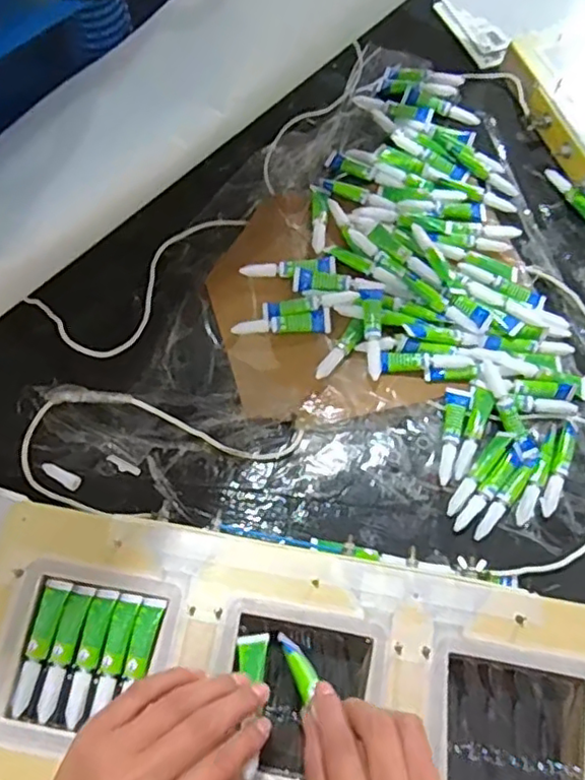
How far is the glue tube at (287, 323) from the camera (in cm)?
53.6
